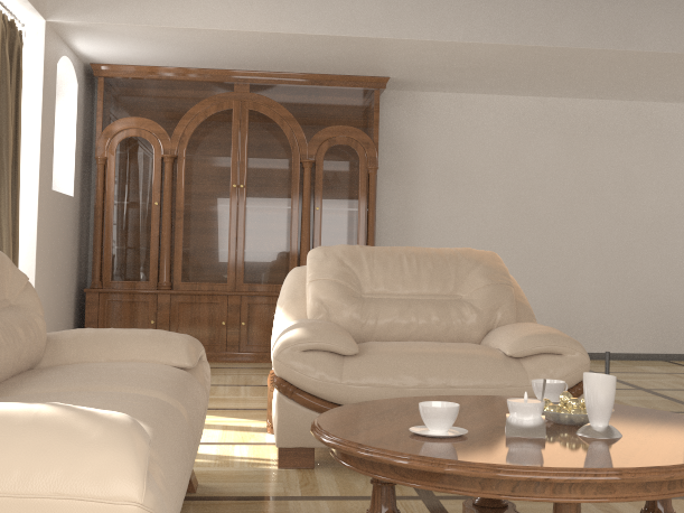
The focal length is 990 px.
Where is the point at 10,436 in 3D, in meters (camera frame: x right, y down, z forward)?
(-0.53, 0.29, 1.63)

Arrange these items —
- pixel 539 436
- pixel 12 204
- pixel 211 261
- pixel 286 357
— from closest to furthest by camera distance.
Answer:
pixel 539 436, pixel 286 357, pixel 12 204, pixel 211 261

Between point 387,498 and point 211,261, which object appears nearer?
point 387,498

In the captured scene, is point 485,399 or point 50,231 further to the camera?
point 50,231

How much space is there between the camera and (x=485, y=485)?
2.22 m

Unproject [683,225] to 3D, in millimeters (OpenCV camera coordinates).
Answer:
(3051, -275, 8778)

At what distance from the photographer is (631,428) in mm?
2682

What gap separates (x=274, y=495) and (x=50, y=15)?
4.03 metres

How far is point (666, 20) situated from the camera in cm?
670

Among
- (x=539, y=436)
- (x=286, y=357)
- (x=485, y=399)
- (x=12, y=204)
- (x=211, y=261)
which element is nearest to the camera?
(x=539, y=436)

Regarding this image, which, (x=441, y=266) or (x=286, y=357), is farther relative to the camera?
(x=441, y=266)

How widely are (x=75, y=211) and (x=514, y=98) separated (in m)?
3.83

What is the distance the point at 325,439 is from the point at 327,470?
1474 millimetres

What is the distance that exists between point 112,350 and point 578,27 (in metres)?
4.46

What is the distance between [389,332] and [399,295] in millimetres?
196

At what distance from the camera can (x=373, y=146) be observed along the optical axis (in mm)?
7962

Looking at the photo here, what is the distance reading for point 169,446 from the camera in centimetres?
218

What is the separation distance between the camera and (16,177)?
6.06m

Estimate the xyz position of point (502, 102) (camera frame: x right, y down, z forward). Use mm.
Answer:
(1407, -1353, 8634)

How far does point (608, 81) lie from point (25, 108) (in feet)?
14.5

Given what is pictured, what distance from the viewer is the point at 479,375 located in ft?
13.1

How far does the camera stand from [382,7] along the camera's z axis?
6.53 meters

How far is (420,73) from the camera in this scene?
25.4ft
